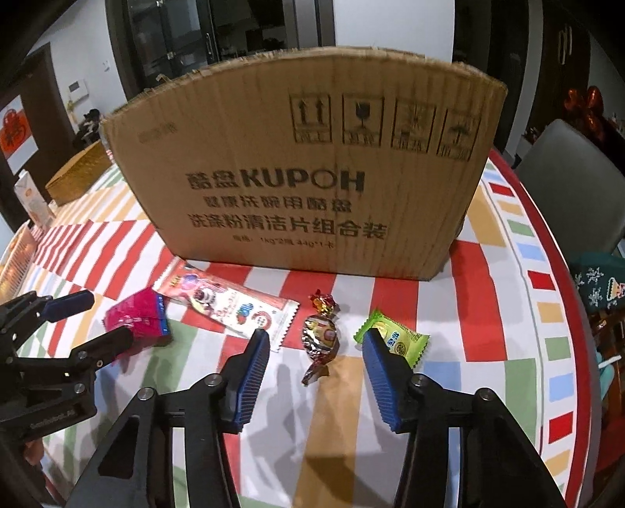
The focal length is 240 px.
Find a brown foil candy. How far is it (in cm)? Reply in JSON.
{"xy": [320, 337], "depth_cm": 14.3}
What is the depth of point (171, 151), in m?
0.107
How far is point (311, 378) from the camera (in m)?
0.143
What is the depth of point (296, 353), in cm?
15.5
